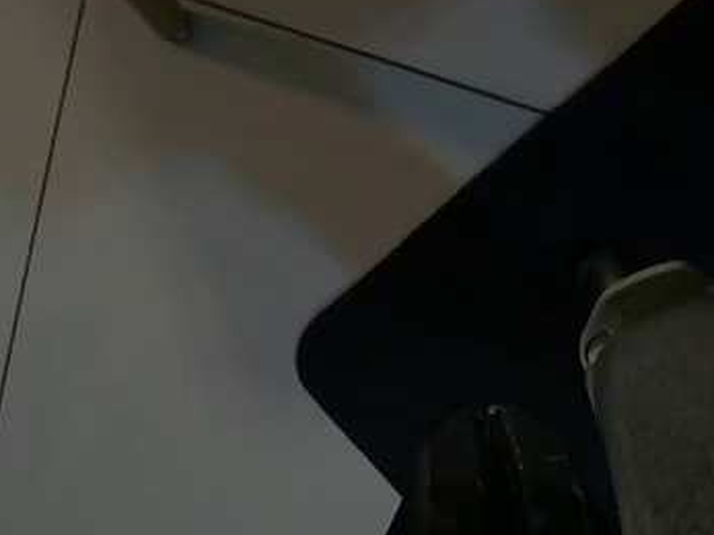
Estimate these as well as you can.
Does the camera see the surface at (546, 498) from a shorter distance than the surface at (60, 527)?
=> Yes.
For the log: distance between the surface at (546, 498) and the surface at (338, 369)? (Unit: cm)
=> My estimate is 53 cm.
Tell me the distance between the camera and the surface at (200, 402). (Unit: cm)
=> The surface at (200, 402) sits about 62 cm away.
